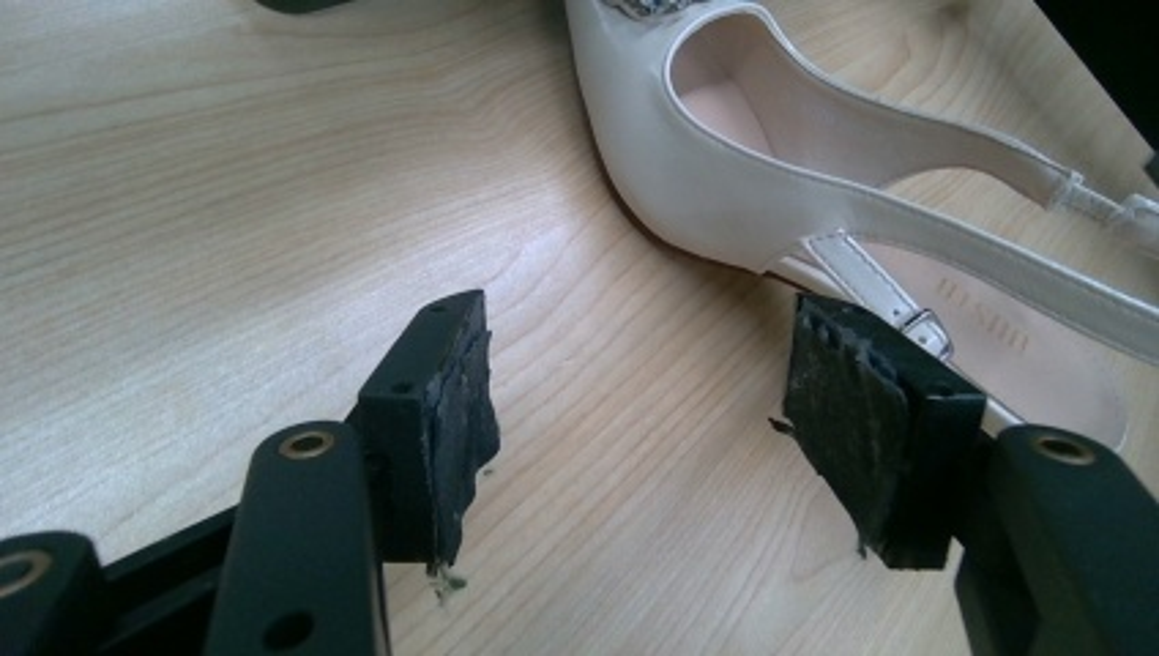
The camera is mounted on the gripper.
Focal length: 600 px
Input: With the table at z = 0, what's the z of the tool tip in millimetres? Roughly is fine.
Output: The drop is 61 mm.
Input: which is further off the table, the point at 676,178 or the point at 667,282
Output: It's the point at 676,178.
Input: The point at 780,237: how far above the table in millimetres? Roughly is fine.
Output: It's 45 mm up.
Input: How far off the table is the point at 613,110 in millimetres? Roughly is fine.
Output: It's 21 mm up.
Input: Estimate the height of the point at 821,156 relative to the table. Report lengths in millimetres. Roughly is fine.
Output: Its height is 31 mm.
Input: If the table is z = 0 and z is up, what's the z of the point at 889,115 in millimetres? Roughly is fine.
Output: It's 57 mm up.
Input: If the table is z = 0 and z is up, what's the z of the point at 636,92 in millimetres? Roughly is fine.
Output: It's 30 mm up.
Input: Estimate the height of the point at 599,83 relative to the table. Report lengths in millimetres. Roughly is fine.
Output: Its height is 20 mm.
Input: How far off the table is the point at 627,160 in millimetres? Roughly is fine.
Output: Its height is 18 mm.
